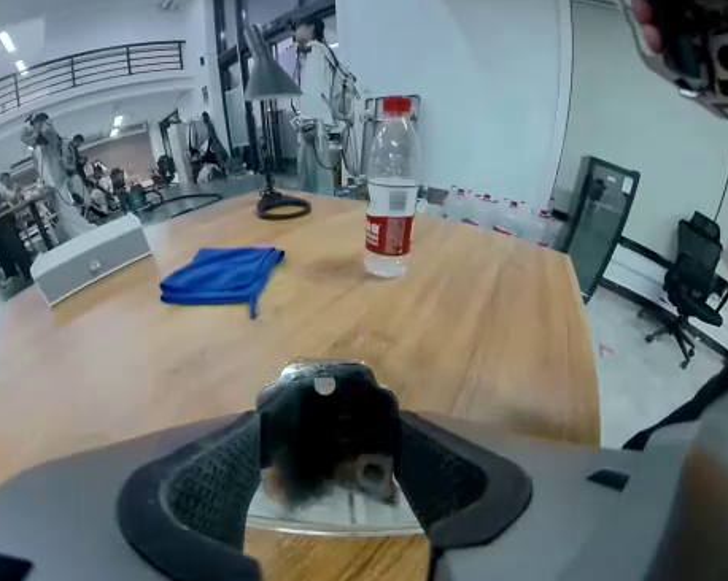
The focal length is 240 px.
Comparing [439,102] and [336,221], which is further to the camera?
[439,102]

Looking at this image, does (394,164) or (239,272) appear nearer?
(394,164)

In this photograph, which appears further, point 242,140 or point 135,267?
point 242,140

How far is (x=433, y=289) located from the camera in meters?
0.321

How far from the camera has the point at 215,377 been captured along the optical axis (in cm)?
18.5

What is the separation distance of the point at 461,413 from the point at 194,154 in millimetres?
5741

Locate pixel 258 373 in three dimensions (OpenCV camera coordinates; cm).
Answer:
(-9.4, 7.6, 19.4)

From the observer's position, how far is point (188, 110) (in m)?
3.433

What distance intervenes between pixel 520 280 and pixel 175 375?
47.3cm

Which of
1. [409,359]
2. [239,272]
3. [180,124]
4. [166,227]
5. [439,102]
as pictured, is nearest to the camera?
[409,359]

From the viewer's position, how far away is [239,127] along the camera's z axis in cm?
366.3

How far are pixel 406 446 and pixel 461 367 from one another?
0.156 metres

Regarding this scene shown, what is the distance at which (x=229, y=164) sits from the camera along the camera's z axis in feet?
12.733

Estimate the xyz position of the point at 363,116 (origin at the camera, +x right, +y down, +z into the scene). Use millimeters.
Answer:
(44, -1968, 2400)

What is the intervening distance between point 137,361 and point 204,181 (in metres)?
4.976

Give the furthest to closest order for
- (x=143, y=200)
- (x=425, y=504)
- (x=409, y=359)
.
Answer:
(x=143, y=200), (x=409, y=359), (x=425, y=504)

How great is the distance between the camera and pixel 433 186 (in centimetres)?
239.5

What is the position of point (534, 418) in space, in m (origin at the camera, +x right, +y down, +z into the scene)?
(0.147, 0.105, 0.170)

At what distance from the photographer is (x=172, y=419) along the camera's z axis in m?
0.144

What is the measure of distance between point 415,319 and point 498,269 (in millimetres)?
212

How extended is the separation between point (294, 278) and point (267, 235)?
0.642 ft

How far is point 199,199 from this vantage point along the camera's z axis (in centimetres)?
272.9

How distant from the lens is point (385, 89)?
2.146m
